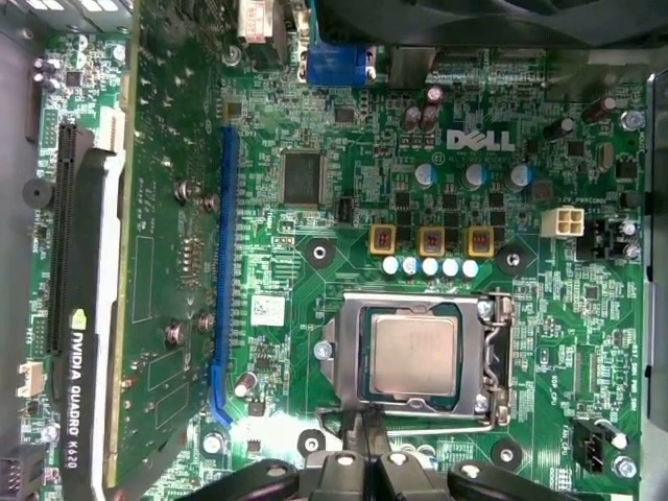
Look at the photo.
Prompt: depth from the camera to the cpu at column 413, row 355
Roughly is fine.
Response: ~16 centimeters

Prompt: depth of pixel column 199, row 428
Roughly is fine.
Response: ~16 centimeters

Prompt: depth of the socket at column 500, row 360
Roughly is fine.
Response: ~16 centimeters

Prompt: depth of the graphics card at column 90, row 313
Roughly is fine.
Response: ~9 centimeters

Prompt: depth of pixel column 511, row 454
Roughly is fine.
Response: ~16 centimeters

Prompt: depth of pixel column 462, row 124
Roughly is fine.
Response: ~16 centimeters

